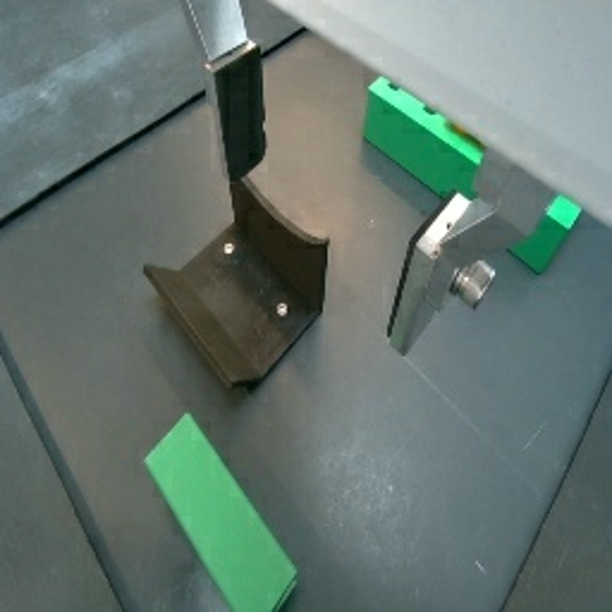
Tell me the distance from the camera to point <350, 412>.
Answer:
30.6 cm.
Distance of the flat green strip @ <221, 515> from the lens?
Answer:
21.6 cm.
Work out which of the fixture @ <242, 300> and point <34, 562> is closer to the camera.
Answer:
Point <34, 562>.
